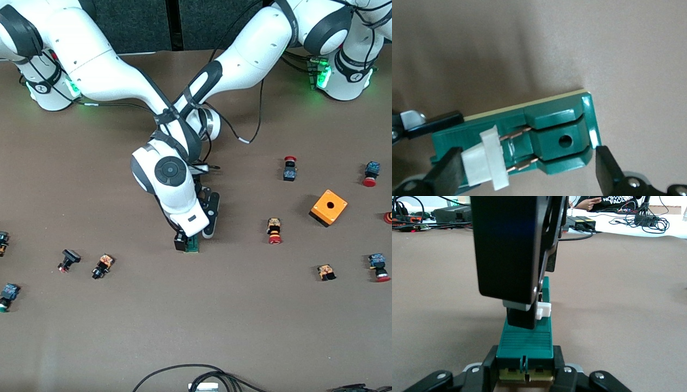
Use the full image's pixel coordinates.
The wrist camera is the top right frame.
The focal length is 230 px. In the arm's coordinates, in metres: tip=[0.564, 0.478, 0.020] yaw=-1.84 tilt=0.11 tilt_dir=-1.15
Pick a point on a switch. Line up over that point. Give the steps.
Switch: at (557, 135)
Spot straight below the gripper: (529, 154)
Offset right in the picture: about 0.019 m
Offset up in the picture: about 0.019 m
Picture right, in the arm's axes = (cos(yaw), sin(yaw)) = (cos(-1.84), sin(-1.84)) = (-0.266, -0.964)
Picture up, in the arm's axes = (-sin(yaw), cos(yaw)) = (0.964, -0.266)
Move = offset right * picture right + offset up * picture up = 0.019 * (-0.266, -0.964) + 0.019 * (0.964, -0.266) = (0.013, -0.023) m
Target = tip + move = (0.564, 0.478) + (0.013, -0.023) = (0.577, 0.455) m
Distance to move = sqrt(0.013^2 + (-0.023)^2) = 0.026 m
Already lined up (within 0.02 m)? 0.026 >= 0.02, so no
